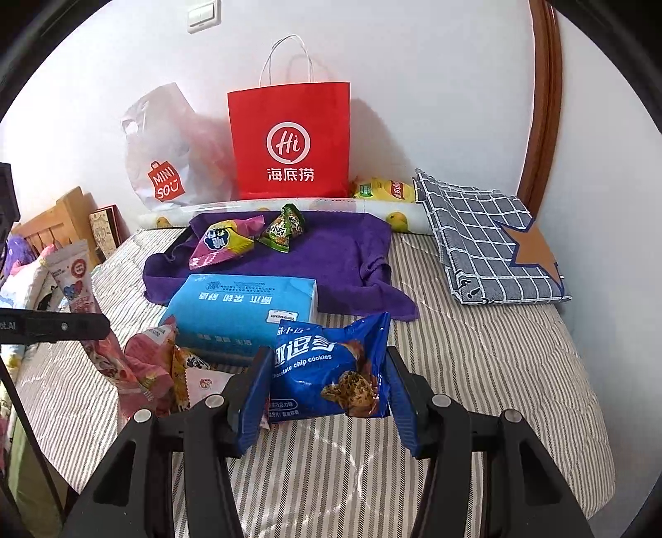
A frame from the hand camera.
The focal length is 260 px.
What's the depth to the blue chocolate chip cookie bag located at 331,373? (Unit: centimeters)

10.0 centimeters

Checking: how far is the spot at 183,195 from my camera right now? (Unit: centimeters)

45.6 centimeters

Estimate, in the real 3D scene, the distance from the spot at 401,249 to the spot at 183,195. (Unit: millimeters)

454 millimeters

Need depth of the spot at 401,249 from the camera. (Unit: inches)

16.5 inches

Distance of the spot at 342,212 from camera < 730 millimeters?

yes

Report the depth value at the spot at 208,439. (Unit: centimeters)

5.8 centimeters

